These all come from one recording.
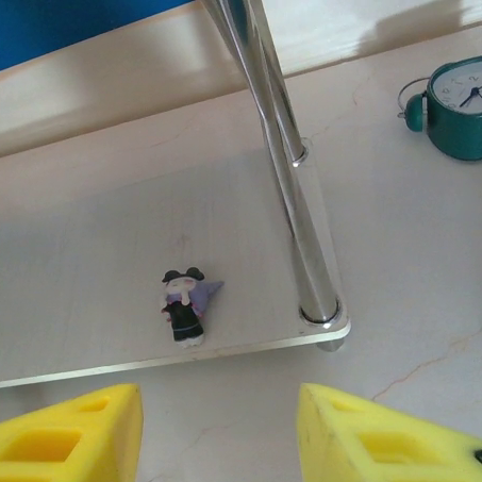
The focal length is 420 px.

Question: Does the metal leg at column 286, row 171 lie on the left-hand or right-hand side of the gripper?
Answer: right

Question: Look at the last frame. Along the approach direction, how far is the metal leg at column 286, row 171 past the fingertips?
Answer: 107 mm

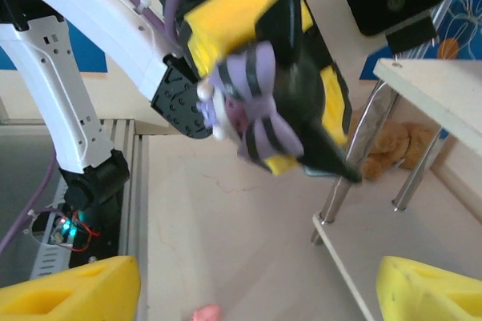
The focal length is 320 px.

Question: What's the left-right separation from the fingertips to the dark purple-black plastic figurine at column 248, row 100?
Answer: left 3 mm

